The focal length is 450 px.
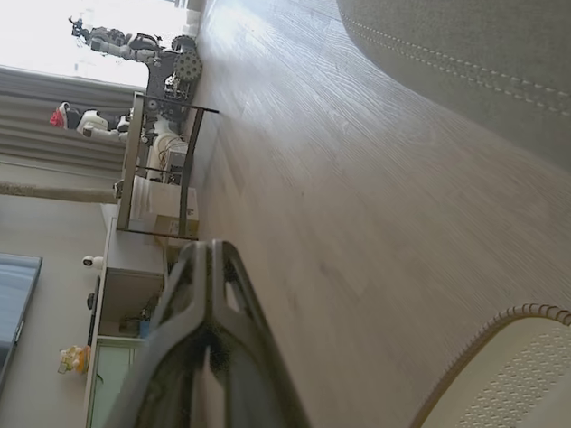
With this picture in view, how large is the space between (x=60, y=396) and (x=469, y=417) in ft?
7.384

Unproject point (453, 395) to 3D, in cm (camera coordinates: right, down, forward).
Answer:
(16.1, 17.8, 49.1)

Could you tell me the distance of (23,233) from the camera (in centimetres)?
307.4

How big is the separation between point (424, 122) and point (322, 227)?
1.357 feet

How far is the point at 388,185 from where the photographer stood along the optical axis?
92.2 centimetres

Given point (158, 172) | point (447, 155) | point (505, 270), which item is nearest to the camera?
point (505, 270)

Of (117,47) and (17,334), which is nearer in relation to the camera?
(17,334)

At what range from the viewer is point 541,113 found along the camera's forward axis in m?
0.211

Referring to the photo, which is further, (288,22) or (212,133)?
(212,133)

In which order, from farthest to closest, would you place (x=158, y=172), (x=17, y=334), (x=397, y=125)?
1. (x=158, y=172)
2. (x=17, y=334)
3. (x=397, y=125)

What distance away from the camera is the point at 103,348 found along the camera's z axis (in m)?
1.937

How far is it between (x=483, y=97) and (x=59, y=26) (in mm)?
4063

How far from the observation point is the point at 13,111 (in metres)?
3.573

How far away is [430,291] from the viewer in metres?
0.787

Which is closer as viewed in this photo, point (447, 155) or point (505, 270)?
point (505, 270)

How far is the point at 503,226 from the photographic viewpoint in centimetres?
66.4

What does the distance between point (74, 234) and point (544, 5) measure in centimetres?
344.8

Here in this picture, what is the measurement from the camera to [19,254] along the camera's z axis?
2.890 metres

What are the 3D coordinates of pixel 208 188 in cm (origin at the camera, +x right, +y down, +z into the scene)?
(-44.9, -14.5, 258.6)

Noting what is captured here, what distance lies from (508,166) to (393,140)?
281mm

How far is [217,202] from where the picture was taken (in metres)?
2.310

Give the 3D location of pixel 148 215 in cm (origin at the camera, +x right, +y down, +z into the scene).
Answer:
(-79.8, 1.4, 255.5)

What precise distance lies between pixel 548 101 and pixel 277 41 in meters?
1.558
